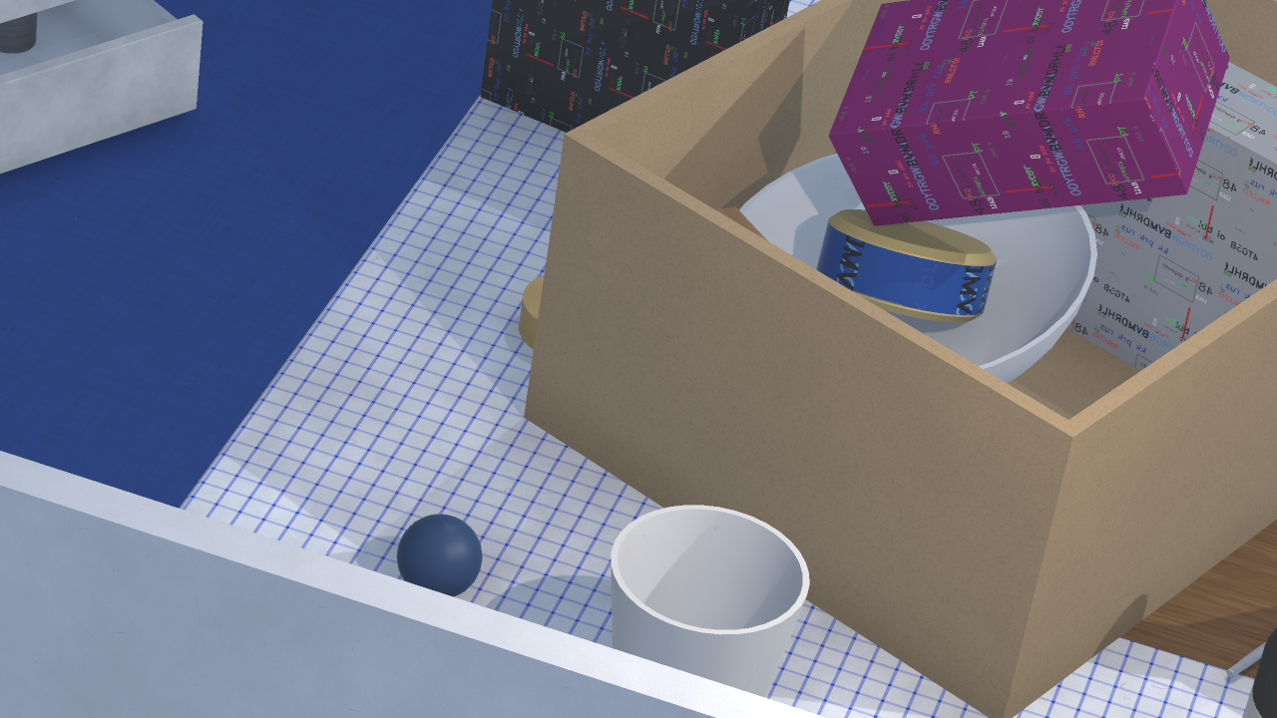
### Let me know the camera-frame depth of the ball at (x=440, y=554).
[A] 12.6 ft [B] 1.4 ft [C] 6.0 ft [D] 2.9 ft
[C]

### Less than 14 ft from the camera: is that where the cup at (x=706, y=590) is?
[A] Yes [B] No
[A]

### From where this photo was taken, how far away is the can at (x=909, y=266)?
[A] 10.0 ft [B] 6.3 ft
[B]

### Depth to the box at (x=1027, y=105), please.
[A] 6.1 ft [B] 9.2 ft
[A]

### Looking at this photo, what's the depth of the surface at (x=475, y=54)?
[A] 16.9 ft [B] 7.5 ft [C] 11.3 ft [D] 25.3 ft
[C]

